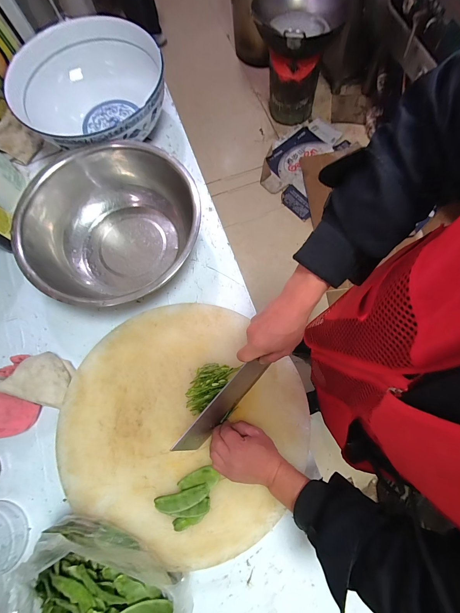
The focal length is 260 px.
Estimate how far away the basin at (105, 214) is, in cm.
56.2
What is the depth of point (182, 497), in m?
0.433
